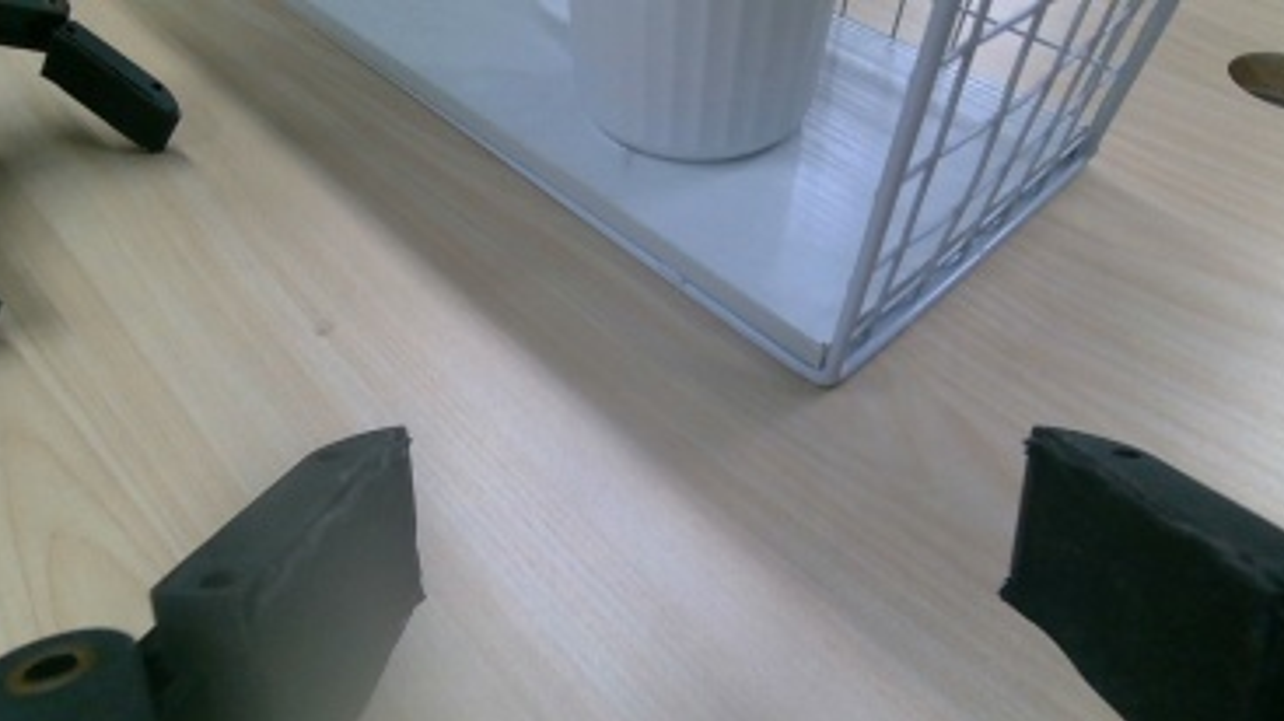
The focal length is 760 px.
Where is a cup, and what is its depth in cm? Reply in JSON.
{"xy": [694, 68], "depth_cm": 21.8}
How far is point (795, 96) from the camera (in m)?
0.238
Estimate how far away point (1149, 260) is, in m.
0.246
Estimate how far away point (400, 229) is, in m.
0.249
